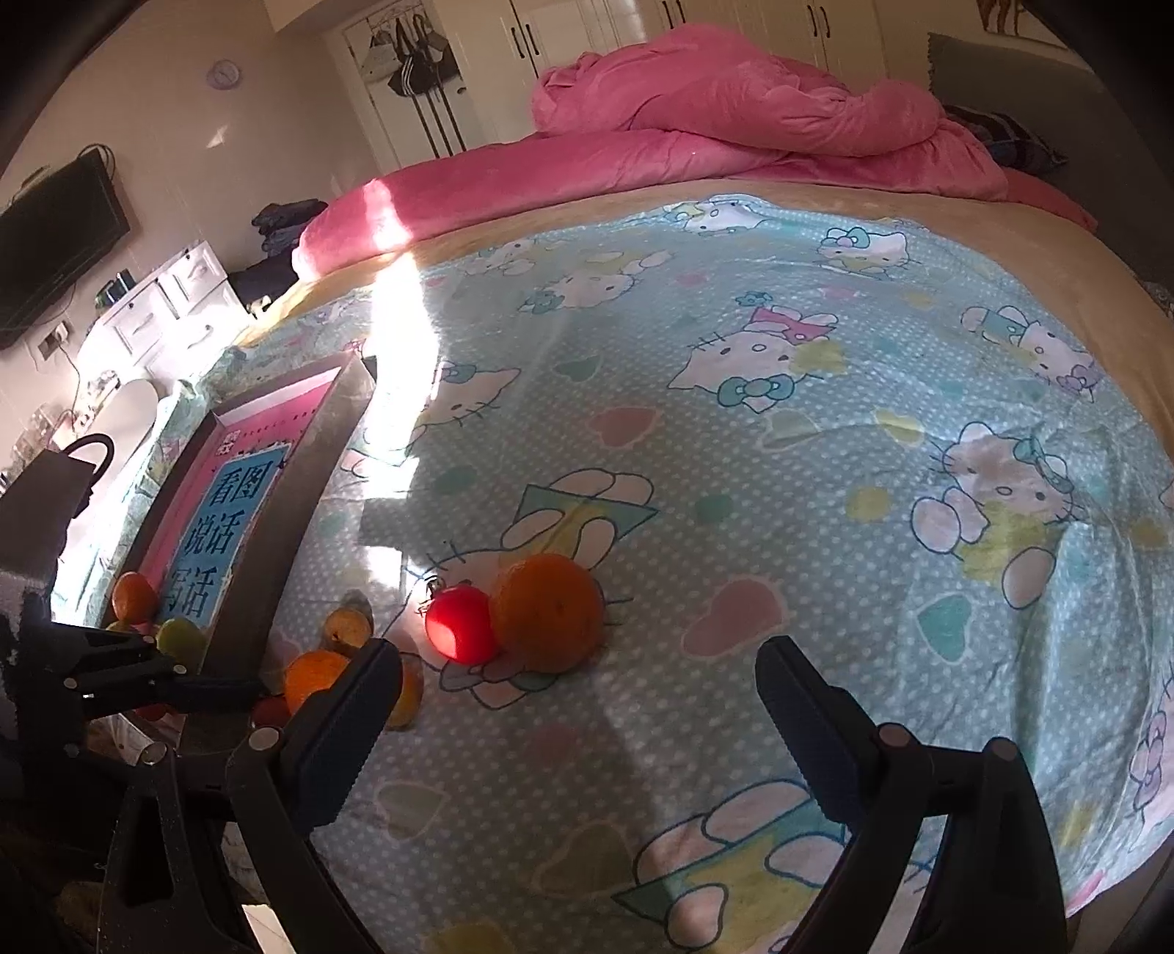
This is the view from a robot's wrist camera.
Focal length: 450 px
From this vantage point, how far off is the red fruit at 458,627? Reply in plain English.
From the viewpoint of this photo, the red fruit at 458,627 is 6.4 inches away.
Tell me how wide the orange at 544,604 is. Reply in plain English.
A grasp on the orange at 544,604 requires a jaw opening of about 1.6 inches.
What's the distance to the orange at 544,604 from the camera position? Reply in plain English.
Measured from the camera, the orange at 544,604 is 5.9 inches away.
